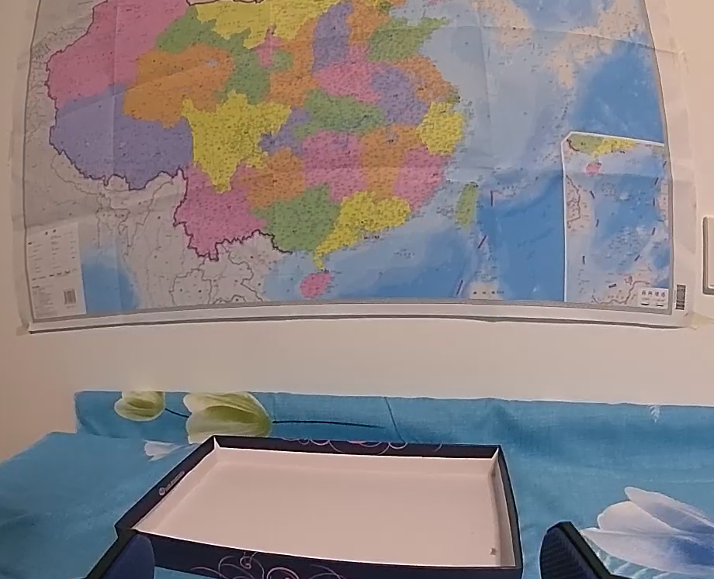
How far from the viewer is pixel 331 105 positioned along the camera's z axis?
0.52 meters

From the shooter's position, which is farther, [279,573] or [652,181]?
[652,181]

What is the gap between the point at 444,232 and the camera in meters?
0.51

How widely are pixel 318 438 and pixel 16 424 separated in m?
0.61

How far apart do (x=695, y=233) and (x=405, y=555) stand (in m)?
0.47

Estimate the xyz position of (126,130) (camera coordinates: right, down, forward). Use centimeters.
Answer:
(-30.8, -23.6, 58.0)

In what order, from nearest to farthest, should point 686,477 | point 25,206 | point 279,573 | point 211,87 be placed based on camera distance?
1. point 279,573
2. point 686,477
3. point 211,87
4. point 25,206

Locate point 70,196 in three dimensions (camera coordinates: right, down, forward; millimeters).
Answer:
(-418, -162, 611)

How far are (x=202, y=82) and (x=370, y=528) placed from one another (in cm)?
54.5

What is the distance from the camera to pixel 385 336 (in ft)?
1.75

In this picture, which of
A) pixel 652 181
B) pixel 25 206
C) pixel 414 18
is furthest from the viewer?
pixel 25 206

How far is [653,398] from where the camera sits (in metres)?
0.47

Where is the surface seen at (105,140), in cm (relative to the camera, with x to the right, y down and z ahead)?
(-34.6, -23.0, 58.9)

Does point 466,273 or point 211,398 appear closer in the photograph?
point 466,273

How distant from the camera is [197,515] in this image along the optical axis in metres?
0.36

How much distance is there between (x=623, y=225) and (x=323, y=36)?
399mm

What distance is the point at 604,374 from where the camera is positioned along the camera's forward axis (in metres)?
0.48

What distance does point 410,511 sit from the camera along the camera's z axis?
0.36 meters

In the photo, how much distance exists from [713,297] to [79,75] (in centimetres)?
90.3

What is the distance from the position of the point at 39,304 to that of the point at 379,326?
544 mm

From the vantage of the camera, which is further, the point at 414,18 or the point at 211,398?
the point at 211,398

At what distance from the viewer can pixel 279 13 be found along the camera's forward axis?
521 mm

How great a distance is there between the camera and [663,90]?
1.439 ft
